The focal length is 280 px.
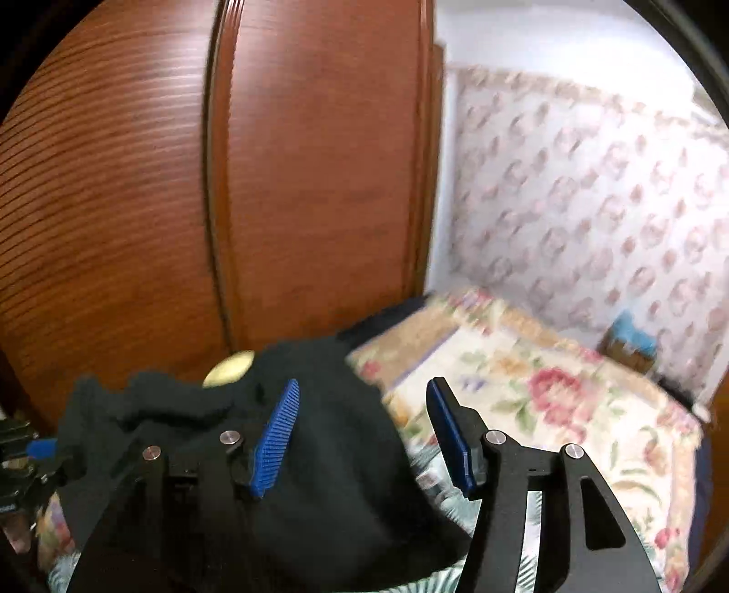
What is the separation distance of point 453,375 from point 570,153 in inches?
57.76

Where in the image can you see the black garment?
(319, 479)

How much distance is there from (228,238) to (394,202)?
57.0 centimetres

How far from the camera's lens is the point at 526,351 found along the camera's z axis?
0.913m

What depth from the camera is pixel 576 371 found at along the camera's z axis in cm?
82.1

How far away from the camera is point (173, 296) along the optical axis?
57.4 cm

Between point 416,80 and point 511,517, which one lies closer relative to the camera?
point 511,517

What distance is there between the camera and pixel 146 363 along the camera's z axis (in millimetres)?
579

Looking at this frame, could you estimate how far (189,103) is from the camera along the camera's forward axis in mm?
391

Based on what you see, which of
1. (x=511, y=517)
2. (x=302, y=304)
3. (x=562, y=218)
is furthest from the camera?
(x=562, y=218)

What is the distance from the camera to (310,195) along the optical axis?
0.701 meters

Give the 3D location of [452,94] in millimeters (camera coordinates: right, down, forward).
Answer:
(636, -1549, 1496)

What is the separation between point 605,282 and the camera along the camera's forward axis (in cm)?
119.4

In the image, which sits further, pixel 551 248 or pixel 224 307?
pixel 551 248

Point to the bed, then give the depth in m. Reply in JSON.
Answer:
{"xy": [547, 402], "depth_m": 0.709}

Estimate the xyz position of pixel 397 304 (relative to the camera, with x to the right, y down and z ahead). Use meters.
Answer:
(0.142, -0.043, 1.164)

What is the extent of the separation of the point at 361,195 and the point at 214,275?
483 millimetres

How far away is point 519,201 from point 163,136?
1.787 metres

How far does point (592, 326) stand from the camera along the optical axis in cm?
131.7
